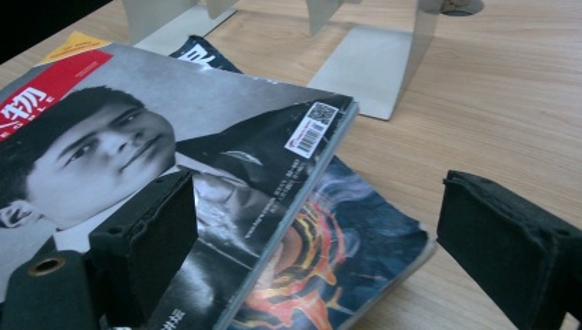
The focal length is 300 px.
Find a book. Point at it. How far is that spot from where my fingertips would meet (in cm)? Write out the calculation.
Where the fingertips would meet: at (314, 182), depth ≈ 11.2 cm
Book: at (354, 246), depth ≈ 12.8 cm
Ahead = object depth - fingertip depth = 12.8 - 11.2 = 1.6 cm
Right of the fingertips ≈ 1.9 cm
Down from the fingertips ≈ 2.9 cm
Straight-line distance = √(ahead² + right² + down²) = √(1.6² + 1.9² + 2.9²) = 3.8 cm
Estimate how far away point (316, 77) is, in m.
0.287
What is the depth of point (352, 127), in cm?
24.0
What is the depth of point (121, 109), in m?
0.206
